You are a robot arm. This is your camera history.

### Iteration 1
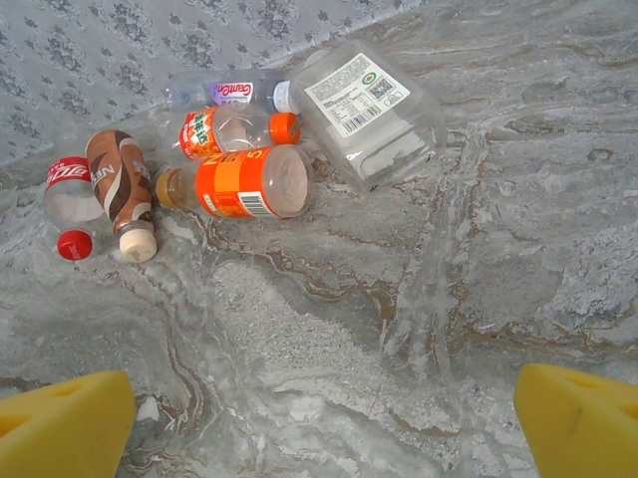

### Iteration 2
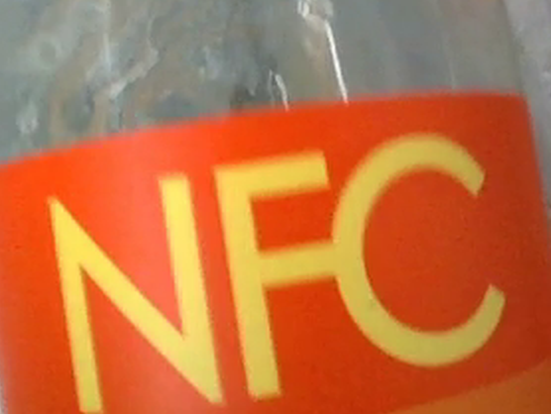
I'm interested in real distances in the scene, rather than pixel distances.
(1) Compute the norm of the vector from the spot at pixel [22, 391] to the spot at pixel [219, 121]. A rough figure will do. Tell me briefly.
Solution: Approximately 1 in.
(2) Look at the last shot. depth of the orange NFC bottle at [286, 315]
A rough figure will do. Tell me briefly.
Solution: 2 in from the camera.
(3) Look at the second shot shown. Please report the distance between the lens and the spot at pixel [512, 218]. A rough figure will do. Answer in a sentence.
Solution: It's 2 in away.
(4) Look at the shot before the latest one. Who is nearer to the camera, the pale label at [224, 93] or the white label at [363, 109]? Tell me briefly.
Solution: The white label, by the look of it.
